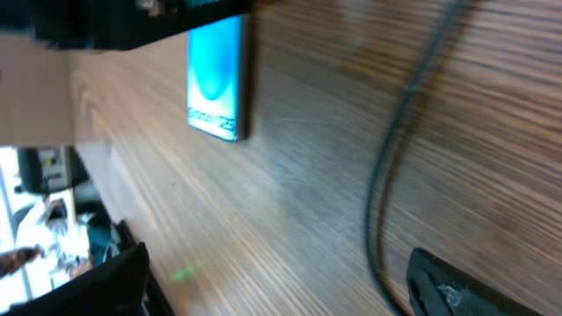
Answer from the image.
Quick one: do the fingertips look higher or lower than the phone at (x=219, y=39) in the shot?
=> Lower
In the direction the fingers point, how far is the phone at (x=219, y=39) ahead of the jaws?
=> 12.8 cm
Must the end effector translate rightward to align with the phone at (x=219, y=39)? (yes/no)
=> No
